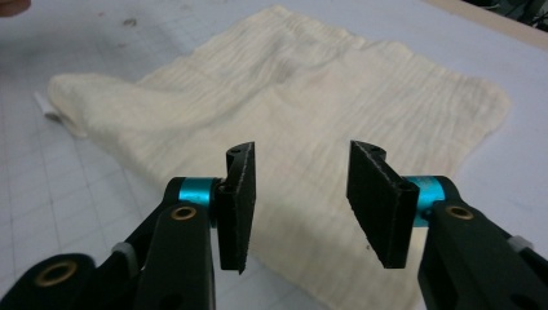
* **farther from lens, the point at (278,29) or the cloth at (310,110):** point at (278,29)
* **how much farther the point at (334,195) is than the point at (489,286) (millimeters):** 140
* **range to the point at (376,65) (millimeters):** 278
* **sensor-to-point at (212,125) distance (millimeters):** 231
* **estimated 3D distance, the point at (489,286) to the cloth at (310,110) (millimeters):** 201
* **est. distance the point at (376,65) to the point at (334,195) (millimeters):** 160
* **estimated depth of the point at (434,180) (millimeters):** 79
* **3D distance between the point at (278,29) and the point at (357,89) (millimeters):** 135
